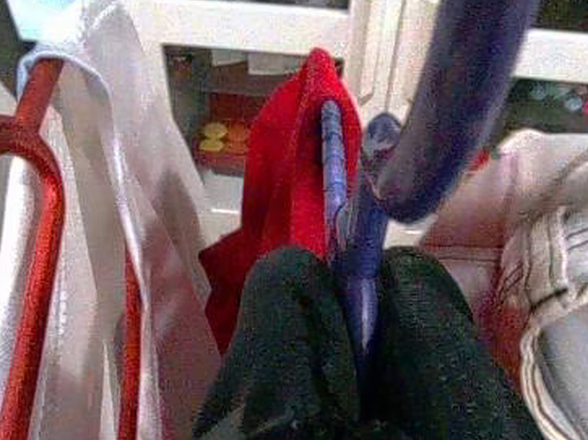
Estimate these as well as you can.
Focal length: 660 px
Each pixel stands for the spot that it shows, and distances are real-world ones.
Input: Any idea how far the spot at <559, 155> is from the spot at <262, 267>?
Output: Just about 18.8 centimeters.
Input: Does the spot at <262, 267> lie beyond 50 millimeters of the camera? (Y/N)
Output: Y.
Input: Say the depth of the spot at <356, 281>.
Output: The camera is 7.9 centimeters from the spot at <356, 281>.
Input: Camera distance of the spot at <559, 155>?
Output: The camera is 23.7 centimeters from the spot at <559, 155>.
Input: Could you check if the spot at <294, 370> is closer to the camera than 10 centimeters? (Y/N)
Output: Y.
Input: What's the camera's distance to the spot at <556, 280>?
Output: The depth is 19.0 centimeters.
